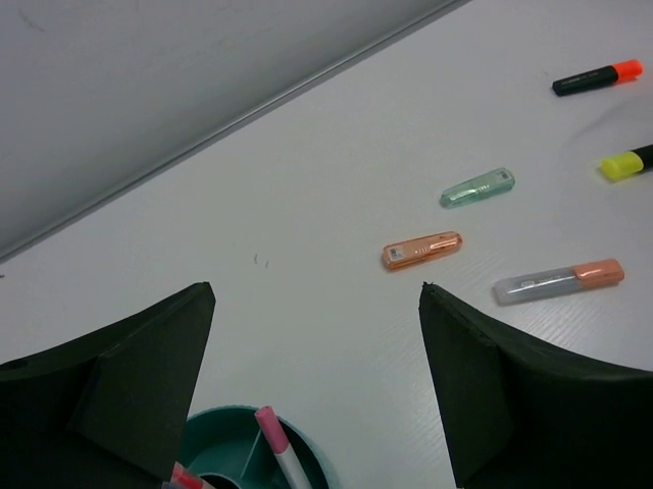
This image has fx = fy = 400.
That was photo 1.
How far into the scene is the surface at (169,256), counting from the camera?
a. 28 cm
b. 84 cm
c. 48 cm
c

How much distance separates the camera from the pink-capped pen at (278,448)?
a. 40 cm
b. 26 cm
b

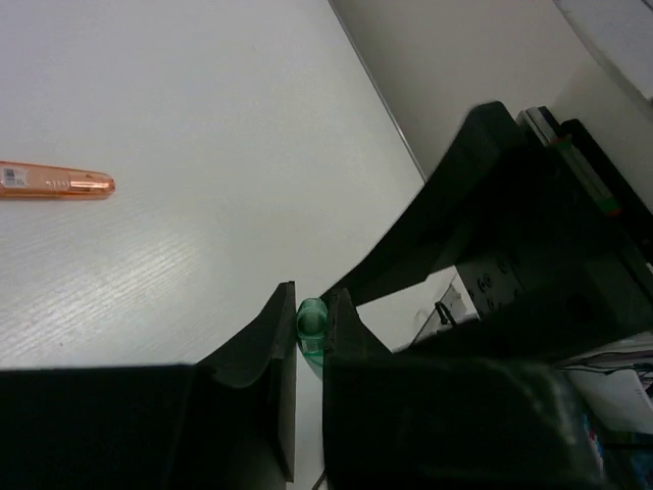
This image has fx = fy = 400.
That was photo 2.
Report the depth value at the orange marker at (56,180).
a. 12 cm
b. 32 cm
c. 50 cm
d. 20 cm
b

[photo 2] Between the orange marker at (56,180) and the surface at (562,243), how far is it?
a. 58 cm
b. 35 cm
b

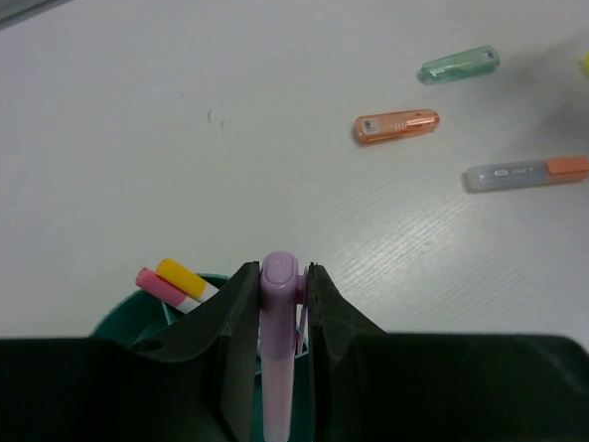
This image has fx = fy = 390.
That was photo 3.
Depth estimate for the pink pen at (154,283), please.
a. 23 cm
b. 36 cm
a

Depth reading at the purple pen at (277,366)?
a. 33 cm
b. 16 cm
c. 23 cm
b

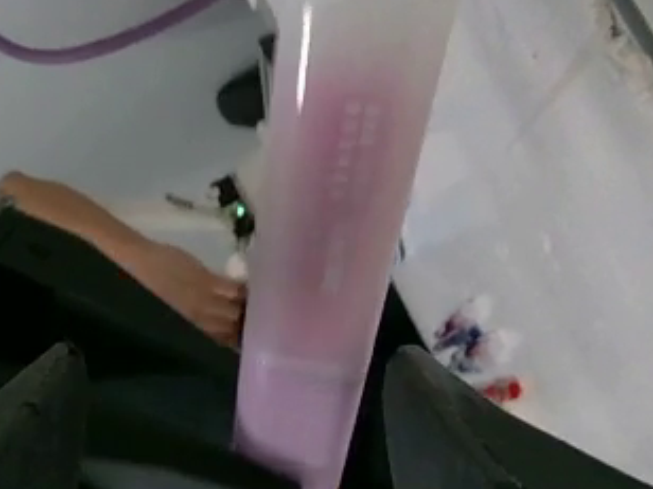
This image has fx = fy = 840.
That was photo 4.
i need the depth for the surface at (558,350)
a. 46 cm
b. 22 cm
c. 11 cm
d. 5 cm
a

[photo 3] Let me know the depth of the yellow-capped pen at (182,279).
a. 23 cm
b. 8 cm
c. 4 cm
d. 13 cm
a

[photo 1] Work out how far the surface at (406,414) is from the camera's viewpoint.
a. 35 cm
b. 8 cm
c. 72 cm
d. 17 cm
a

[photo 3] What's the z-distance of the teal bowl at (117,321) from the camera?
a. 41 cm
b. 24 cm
b

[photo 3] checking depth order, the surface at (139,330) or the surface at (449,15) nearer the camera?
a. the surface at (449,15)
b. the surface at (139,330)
b

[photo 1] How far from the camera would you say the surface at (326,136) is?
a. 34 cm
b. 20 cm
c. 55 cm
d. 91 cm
c

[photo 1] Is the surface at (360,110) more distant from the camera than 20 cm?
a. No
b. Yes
b

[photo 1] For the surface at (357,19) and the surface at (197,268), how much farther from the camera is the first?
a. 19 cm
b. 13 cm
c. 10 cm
a

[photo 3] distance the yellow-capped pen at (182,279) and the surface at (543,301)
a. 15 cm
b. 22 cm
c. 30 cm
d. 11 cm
c

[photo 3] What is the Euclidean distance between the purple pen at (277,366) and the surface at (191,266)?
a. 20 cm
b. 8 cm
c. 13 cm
a

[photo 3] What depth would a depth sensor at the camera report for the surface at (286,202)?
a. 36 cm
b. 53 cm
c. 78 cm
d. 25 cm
a

